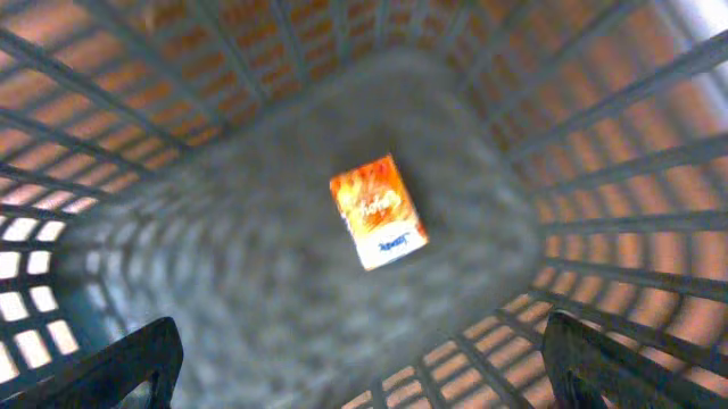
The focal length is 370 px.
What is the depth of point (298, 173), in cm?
31.0
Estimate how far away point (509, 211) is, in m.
0.307
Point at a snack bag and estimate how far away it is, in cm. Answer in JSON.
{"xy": [370, 193], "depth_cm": 27.7}
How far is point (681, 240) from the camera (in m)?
0.181
